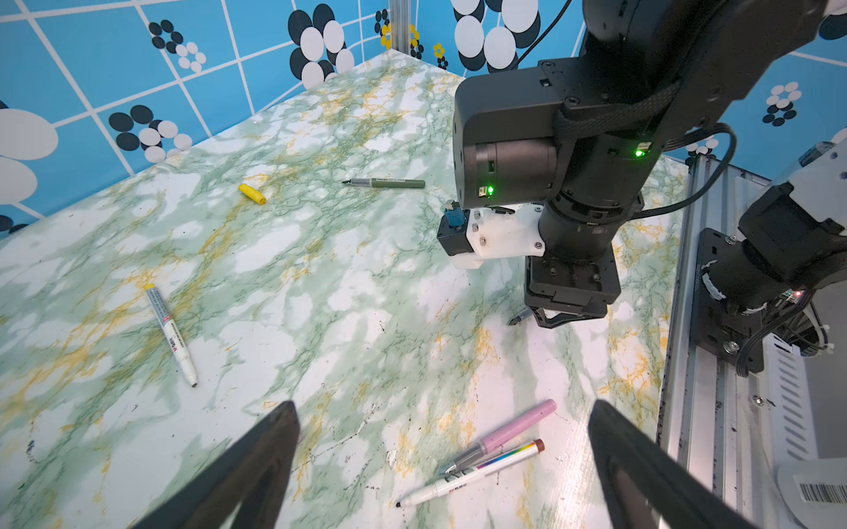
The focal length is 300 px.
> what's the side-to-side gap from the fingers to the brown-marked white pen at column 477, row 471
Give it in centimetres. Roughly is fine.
Close to 3 cm right.
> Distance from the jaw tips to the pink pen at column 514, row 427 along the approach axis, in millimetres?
It's 107 mm.
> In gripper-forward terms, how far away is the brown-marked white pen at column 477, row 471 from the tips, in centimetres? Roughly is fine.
Roughly 8 cm.
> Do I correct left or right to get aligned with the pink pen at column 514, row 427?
Confirmed: right.
